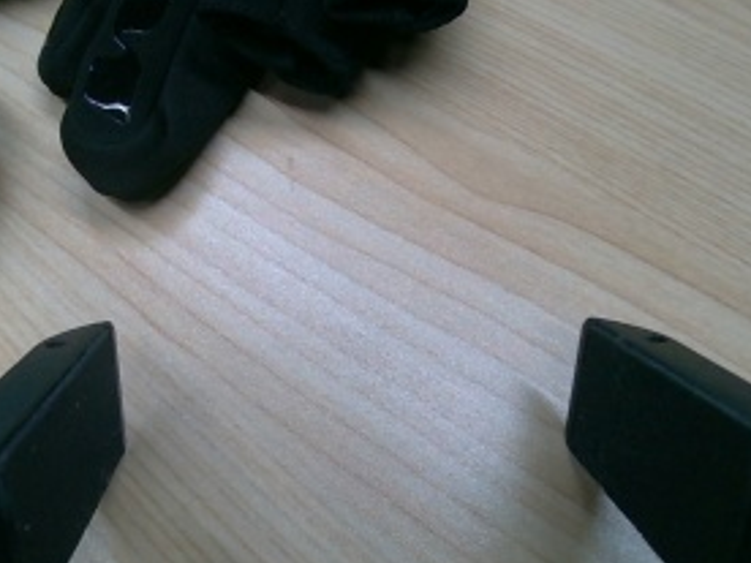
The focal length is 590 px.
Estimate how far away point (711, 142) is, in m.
0.14
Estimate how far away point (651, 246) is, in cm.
12.3
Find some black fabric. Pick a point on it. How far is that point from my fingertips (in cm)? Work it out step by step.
Where the fingertips would meet: at (339, 346), depth ≈ 11.2 cm
Black fabric: at (164, 82), depth ≈ 12.7 cm
Forward = object depth − fingertip depth = 12.7 − 11.2 = 1.5 cm
Right of the fingertips ≈ -3.6 cm
Down from the fingertips ≈ -5.6 cm
Straight-line distance = √(forward² + right² + down²) = √(1.5² + (-3.6)² + (-5.6)²) = 6.8 cm
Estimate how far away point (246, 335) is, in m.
0.11
